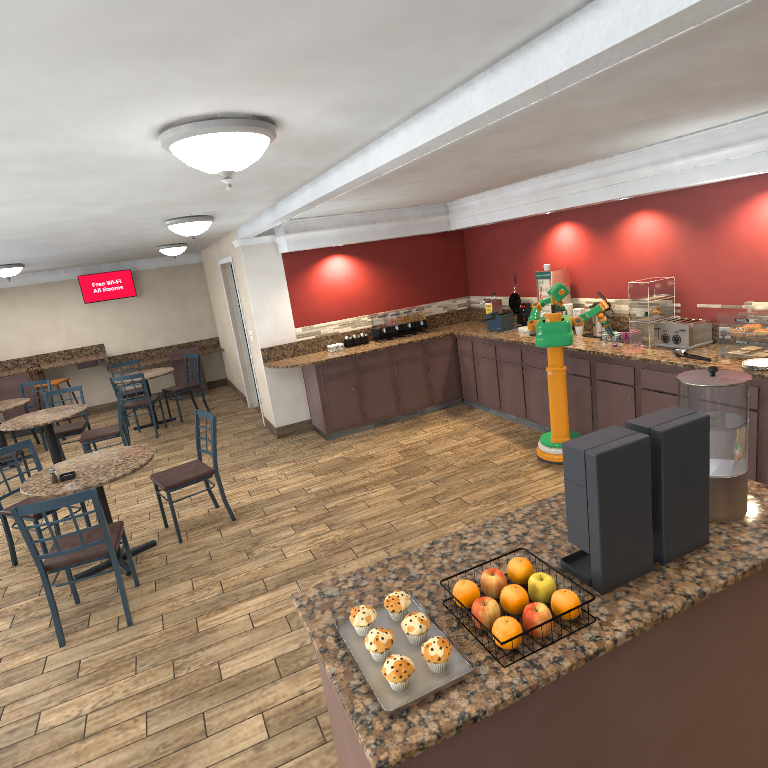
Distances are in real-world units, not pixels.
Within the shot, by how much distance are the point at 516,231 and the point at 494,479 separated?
2919 millimetres

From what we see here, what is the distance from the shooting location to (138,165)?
2158mm

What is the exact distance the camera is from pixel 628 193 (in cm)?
398.4

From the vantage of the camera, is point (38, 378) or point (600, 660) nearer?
point (600, 660)

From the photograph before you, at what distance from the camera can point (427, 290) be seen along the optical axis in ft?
22.02

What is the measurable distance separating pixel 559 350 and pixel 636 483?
2.93m

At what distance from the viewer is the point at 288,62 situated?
4.273 feet

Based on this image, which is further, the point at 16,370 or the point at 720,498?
the point at 16,370

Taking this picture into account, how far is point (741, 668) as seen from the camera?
163.0 cm

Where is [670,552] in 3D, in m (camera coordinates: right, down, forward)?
(0.840, 0.494, 1.563)

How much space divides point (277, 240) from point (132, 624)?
3980 millimetres

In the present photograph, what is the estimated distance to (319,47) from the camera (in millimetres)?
1239

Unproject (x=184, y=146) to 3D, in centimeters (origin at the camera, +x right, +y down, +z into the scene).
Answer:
(-63.7, -75.9, 170.3)

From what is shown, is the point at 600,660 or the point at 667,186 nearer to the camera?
the point at 600,660

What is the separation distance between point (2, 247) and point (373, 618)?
4.59 m

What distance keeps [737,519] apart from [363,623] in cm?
126.2

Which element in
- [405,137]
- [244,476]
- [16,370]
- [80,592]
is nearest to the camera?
[405,137]

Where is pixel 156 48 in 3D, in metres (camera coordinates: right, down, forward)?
(-0.479, -0.707, 1.124)

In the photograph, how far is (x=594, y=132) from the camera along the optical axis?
290.1cm

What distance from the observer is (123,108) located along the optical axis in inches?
57.57

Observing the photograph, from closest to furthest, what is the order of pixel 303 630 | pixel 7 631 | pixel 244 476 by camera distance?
pixel 303 630, pixel 7 631, pixel 244 476

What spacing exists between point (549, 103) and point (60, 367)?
8791 mm

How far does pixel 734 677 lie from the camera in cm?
162.2
